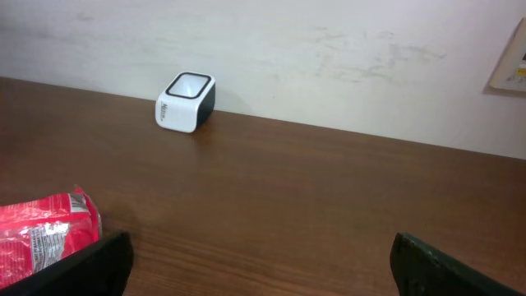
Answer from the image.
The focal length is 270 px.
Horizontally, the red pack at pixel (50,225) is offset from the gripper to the left.
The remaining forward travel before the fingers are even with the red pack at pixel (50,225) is 12.2 cm.
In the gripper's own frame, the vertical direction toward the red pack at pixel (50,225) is down.
